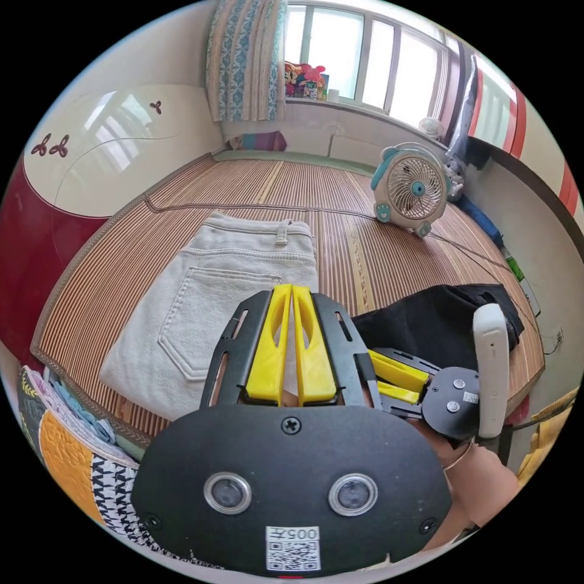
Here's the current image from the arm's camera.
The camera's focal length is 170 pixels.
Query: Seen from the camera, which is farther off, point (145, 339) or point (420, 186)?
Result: Point (420, 186) is the more distant one.
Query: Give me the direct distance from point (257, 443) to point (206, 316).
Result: Best guess: 8.1in.
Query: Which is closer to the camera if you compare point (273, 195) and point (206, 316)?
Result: It's point (206, 316).
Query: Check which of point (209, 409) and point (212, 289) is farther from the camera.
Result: Point (212, 289) sits farther back.
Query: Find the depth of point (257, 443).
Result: About 1.6in.
